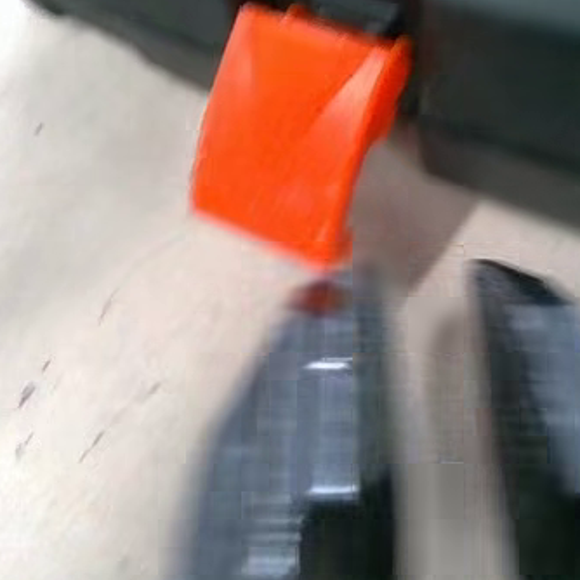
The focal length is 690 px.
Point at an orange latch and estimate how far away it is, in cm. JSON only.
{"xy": [304, 96], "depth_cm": 9.9}
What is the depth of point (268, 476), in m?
0.060
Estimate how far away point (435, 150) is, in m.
0.110
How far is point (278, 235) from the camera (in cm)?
10.0
